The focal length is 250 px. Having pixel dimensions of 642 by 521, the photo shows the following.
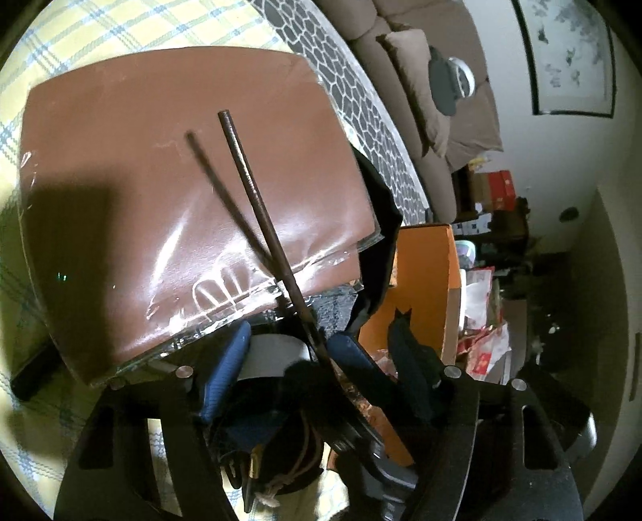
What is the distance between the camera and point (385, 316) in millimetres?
247

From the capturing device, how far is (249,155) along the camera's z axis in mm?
102

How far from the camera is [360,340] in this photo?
9.90 inches

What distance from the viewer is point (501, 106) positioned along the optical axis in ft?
3.947

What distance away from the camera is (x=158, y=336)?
0.076 m

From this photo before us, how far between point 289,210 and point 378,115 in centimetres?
36.7

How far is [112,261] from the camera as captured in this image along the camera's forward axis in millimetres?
65

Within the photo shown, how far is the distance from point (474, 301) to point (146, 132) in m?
0.743

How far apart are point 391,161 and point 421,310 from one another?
290 millimetres

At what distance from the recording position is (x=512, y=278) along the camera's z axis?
2.657 meters

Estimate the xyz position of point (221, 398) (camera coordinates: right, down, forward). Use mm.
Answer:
(-34, 49, 73)

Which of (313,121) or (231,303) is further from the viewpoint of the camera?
(313,121)

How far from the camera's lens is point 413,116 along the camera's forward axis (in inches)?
31.57

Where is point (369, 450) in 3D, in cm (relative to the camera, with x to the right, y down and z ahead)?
(1.9, 7.3, 7.2)

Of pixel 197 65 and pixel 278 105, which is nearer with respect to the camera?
pixel 197 65

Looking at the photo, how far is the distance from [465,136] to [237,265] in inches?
67.80

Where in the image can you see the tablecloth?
(80, 36)

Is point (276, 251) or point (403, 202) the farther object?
point (403, 202)
